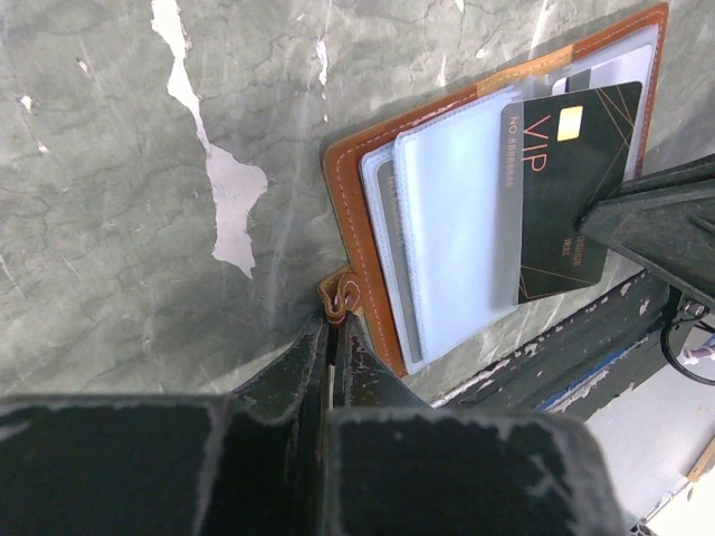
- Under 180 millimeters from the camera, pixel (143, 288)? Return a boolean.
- True
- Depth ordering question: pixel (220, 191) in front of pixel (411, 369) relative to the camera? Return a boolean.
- True
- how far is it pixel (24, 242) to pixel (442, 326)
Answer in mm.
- That's roughly 134 millimeters.
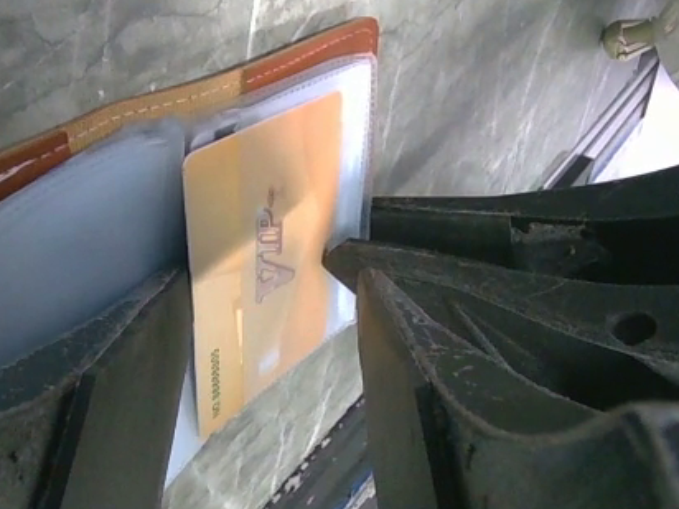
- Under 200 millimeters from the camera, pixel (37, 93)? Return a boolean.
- True
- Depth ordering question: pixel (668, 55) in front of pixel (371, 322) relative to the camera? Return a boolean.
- False
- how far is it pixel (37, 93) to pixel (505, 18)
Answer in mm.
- That's roughly 216 millimeters.
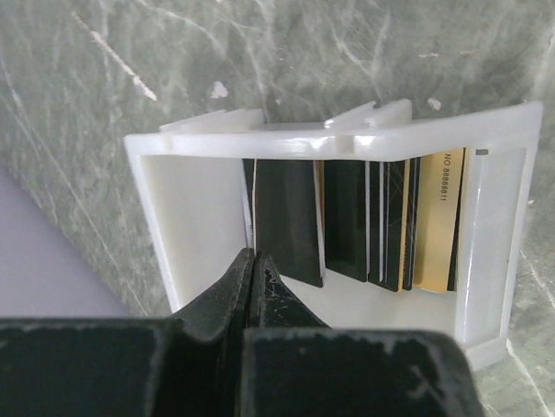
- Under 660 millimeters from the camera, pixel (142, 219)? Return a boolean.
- True
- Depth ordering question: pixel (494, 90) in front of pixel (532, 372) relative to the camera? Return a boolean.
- True
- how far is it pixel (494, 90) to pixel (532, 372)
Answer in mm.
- That's roughly 156 millimeters.
